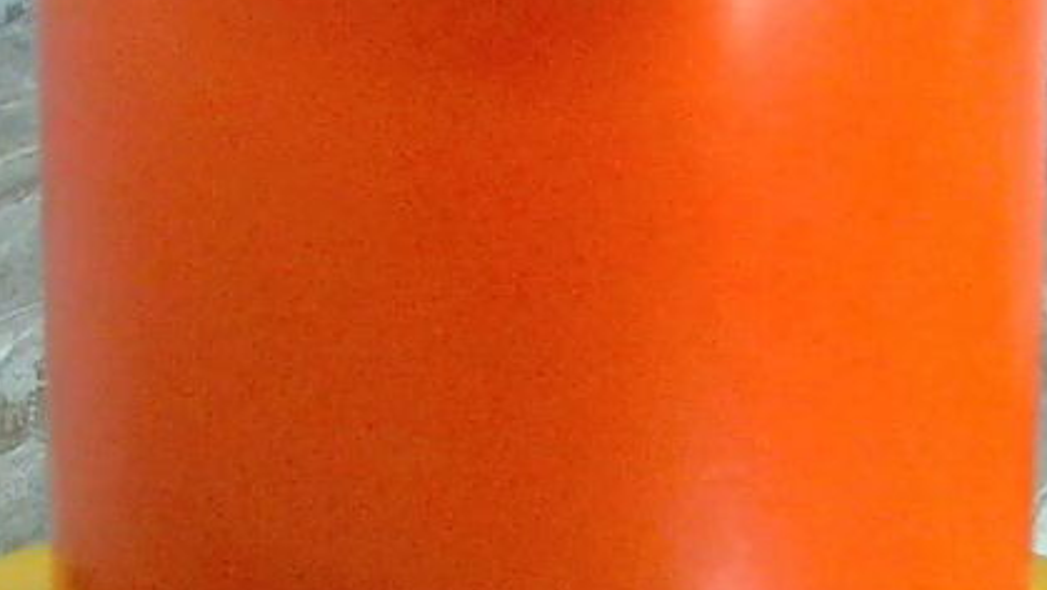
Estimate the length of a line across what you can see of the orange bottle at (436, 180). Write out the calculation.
True span ≈ 5.5 cm
Opposite edges: (46, 180), (1043, 180)
Apparent span = 1043 − 46 = 997 px
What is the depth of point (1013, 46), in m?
0.050
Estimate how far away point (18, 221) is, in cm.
47.0
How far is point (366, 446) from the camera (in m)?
0.045
